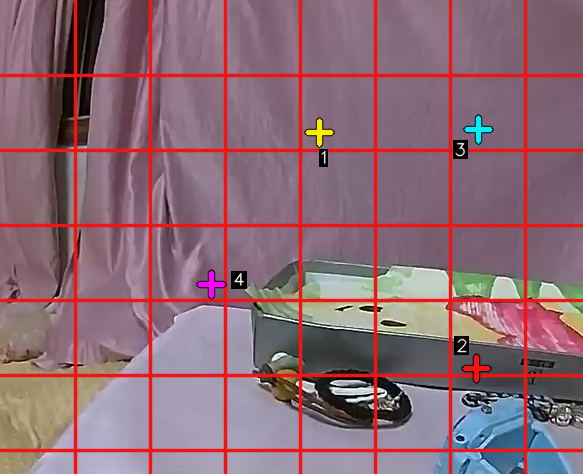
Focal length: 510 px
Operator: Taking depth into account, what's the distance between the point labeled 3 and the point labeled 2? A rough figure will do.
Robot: 96 centimetres
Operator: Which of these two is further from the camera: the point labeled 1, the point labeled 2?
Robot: the point labeled 1
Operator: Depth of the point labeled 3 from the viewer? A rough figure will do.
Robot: 113 centimetres
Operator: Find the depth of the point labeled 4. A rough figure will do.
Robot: 103 centimetres
